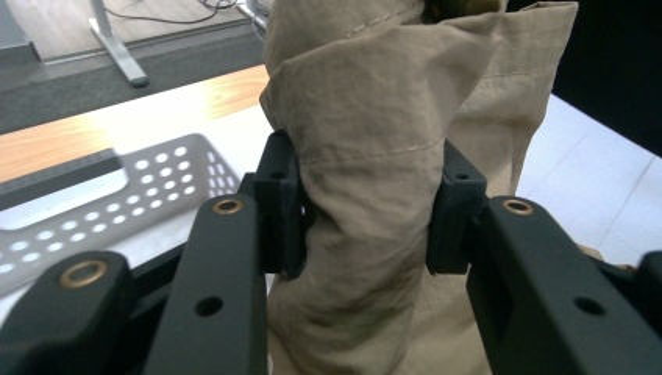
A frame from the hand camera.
How far is the spot at pixel column 63, row 35 from where the picture was taken? Roughly is fine.
1424 mm
From the viewpoint of this shot, is the spot at pixel column 517, row 208 under 41 mm away?
no
Which sits further from the lens, the spot at pixel column 14, row 263 or the spot at pixel column 481, row 42?
the spot at pixel column 14, row 263
distance from camera to the spot at pixel column 491, row 285? Roughly is fine.
77 mm
camera to the spot at pixel column 458, row 185 distance pls
Roughly is fine.
82 mm
The spot at pixel column 542, row 217 is how far from the camera? Roughly is fine.
76 mm
In three-dimensional space, how far apart are the spot at pixel column 517, row 208 and the spot at pixel column 458, row 185? Roughly is fine.
15 mm
